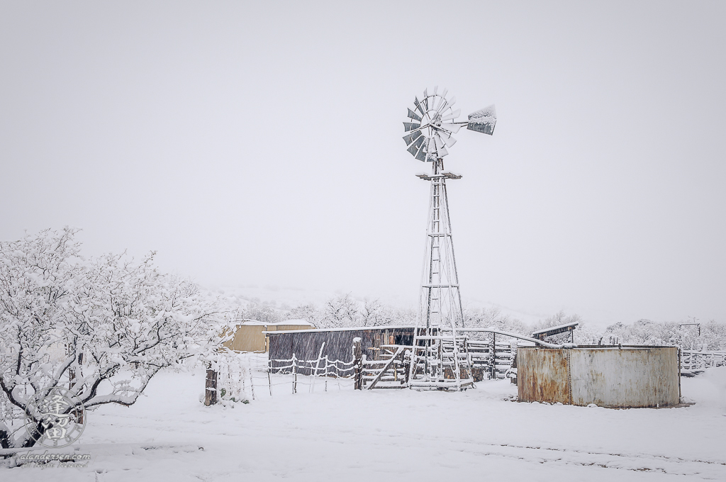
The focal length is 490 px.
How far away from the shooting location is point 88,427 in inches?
476

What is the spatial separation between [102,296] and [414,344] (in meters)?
13.5

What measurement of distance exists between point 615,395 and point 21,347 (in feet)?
47.7

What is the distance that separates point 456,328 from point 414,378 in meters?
2.71

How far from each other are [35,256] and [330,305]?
4707 centimetres

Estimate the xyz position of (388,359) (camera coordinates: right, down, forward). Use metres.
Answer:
(1.14, 5.32, 22.00)

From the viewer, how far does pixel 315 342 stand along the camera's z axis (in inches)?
1078

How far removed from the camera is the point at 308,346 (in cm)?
2753

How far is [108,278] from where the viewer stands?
27.7 feet

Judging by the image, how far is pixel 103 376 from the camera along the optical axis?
8.09 metres

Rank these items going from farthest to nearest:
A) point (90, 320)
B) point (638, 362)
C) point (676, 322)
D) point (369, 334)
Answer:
1. point (676, 322)
2. point (369, 334)
3. point (638, 362)
4. point (90, 320)

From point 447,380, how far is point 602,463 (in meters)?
10.4

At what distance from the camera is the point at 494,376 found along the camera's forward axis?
26125 millimetres

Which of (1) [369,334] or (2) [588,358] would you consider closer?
(2) [588,358]

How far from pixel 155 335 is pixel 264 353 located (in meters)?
34.3

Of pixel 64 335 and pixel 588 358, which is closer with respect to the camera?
pixel 64 335

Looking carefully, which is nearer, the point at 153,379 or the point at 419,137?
the point at 419,137

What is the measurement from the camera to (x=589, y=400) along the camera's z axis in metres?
14.3

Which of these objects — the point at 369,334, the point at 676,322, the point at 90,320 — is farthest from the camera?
the point at 676,322

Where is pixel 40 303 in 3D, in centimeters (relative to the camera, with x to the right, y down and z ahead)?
(-509, 98, 771)

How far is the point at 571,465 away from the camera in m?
8.27

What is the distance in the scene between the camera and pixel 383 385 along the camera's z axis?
18953 mm

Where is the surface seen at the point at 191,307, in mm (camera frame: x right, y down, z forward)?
(-2948, 1141, 8398)
